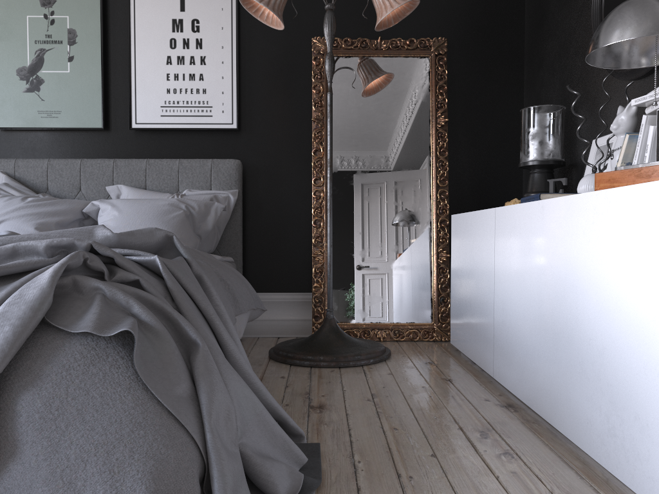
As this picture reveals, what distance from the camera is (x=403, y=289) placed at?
4.08m

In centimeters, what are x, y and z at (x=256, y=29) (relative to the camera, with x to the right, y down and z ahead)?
(-53, -167, 417)

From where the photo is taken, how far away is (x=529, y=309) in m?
2.33

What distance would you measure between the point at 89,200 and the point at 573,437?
342 centimetres

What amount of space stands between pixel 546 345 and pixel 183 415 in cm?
139

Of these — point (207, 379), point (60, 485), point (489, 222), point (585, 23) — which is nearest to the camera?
point (60, 485)

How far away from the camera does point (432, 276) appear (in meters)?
4.08

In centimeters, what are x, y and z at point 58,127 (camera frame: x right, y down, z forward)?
(-195, -95, 412)

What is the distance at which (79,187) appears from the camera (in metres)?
4.02

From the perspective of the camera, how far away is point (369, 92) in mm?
4142

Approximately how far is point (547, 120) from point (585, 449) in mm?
2084

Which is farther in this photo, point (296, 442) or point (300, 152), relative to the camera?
point (300, 152)

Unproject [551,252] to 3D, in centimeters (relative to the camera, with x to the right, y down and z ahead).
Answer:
(82, -2, 211)

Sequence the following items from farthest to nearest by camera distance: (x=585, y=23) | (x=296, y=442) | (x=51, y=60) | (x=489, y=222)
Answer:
(x=51, y=60) → (x=585, y=23) → (x=489, y=222) → (x=296, y=442)

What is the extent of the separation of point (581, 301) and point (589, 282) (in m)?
0.09

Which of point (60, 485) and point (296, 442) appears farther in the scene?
point (296, 442)

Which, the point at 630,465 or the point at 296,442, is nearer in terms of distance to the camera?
the point at 630,465

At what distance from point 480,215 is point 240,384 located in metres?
1.81

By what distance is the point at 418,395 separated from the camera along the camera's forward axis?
2.67m

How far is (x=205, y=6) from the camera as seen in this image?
4.11 meters

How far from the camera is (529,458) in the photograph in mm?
1905

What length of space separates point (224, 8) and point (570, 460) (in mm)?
3668

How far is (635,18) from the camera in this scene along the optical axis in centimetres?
158
